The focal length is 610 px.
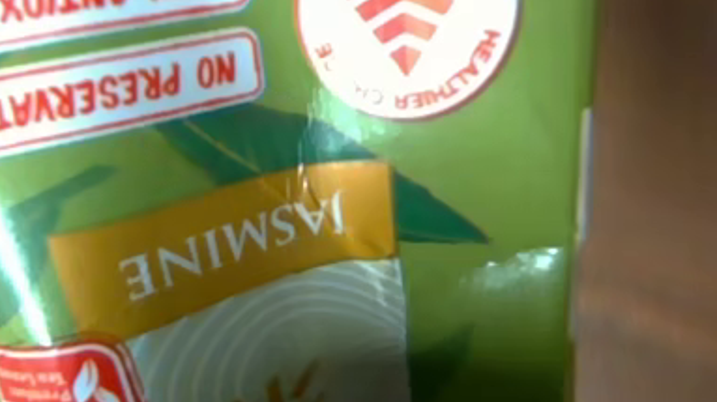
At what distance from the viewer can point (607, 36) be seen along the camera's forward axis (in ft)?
0.927

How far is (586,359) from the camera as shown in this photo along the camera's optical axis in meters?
0.285

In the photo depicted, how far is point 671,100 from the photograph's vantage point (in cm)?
27.7

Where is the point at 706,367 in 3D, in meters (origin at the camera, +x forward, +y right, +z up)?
(0.273, 0.154, -0.074)

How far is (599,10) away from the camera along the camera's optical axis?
0.928 feet

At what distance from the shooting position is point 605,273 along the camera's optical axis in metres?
0.282

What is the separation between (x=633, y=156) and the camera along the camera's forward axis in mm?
280

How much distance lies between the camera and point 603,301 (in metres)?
0.283

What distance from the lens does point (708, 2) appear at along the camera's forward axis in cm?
27.4

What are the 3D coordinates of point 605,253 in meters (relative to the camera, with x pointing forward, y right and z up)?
(0.282, 0.112, -0.024)

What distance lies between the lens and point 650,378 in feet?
0.914
